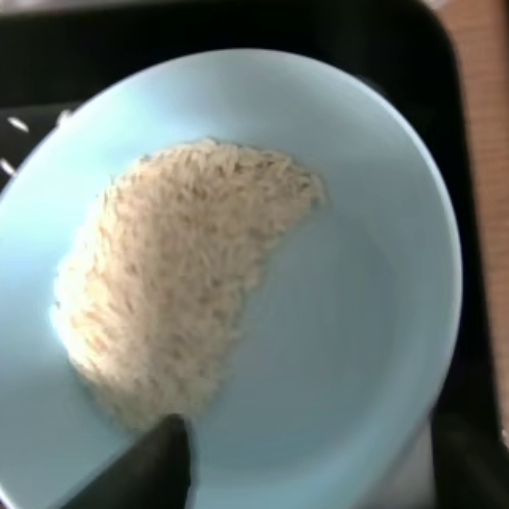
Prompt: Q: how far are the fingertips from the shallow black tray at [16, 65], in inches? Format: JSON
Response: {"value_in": 5.6}

